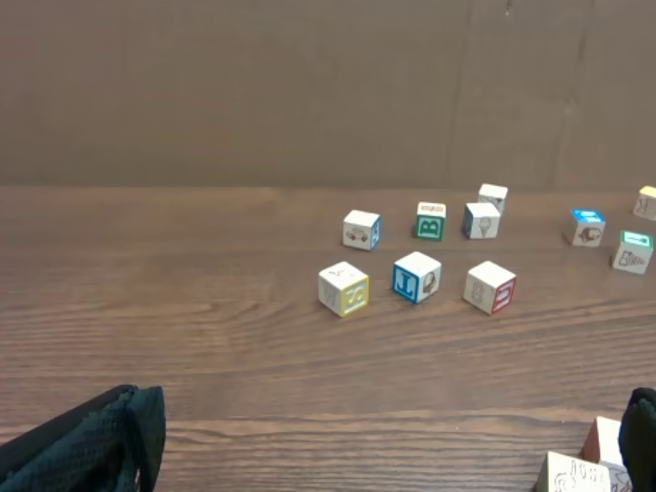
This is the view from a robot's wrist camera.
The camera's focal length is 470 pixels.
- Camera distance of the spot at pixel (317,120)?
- 59.6 cm.
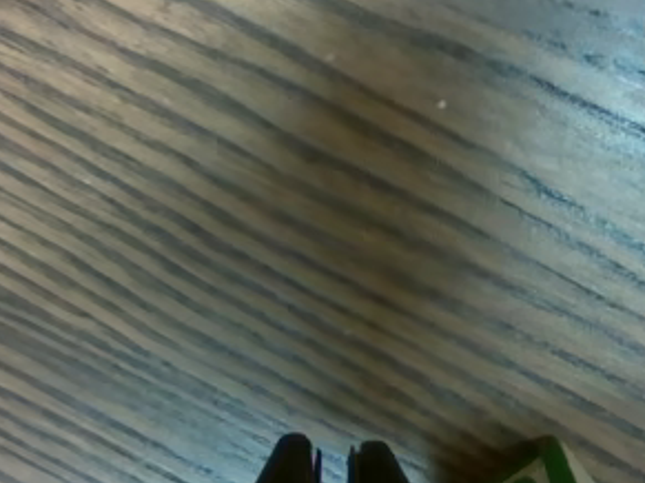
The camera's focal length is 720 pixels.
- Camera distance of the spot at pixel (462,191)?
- 11.0 cm.
